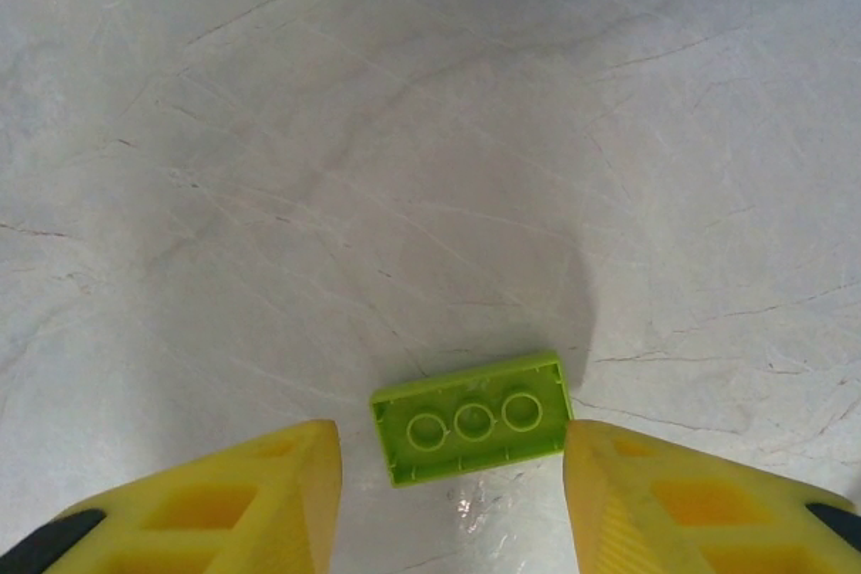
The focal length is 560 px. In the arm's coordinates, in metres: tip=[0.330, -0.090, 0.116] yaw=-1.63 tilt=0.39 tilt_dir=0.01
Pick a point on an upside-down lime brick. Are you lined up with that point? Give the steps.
Upside-down lime brick: at (472, 432)
Spot straight below the gripper: (457, 323)
Gap right in the picture ≈ 0.005 m
Gap up in the picture ≈ -0.035 m
Picture right, in the arm's axes = (cos(yaw), sin(yaw)) = (cos(-1.63), sin(-1.63)) = (-0.059, -0.998)
Picture up, in the arm's axes = (-sin(yaw), cos(yaw)) = (0.998, -0.059)
Move = gap right × picture right + gap up × picture up = 0.005 × (-0.059, -0.998) + (-0.035) × (0.998, -0.059) = (-0.035, -0.003) m
Goal = tip + move = (0.330, -0.090) + (-0.035, -0.003) = (0.295, -0.093) m
Distance to move = √((-0.035)² + (-0.003)²) = 0.035 m
Lined up (within 0.02 m)? 0.035 ≥ 0.02, so no
